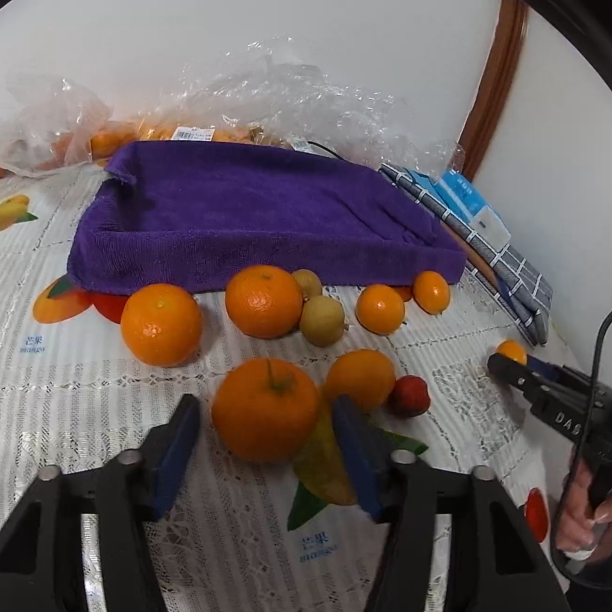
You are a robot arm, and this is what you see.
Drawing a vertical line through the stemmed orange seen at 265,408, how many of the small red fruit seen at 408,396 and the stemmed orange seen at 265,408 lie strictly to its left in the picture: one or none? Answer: none
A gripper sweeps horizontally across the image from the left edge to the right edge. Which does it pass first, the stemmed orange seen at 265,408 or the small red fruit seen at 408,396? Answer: the stemmed orange
